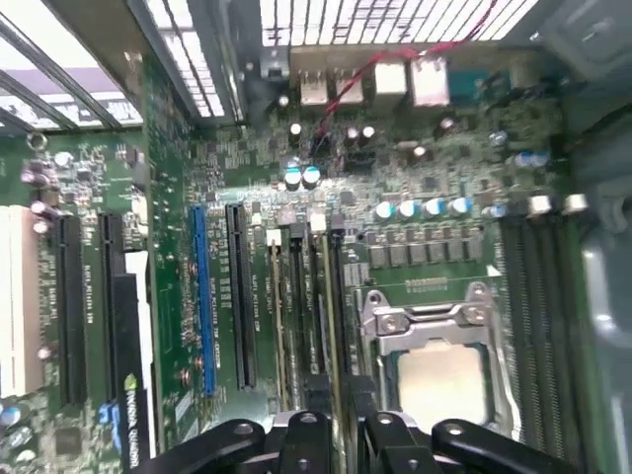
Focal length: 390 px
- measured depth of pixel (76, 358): 0.19 m
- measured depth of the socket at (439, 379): 0.19 m
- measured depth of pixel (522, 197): 0.20 m
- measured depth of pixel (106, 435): 0.19 m
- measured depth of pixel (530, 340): 0.21 m
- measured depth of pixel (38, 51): 0.13 m
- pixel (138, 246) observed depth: 0.19 m
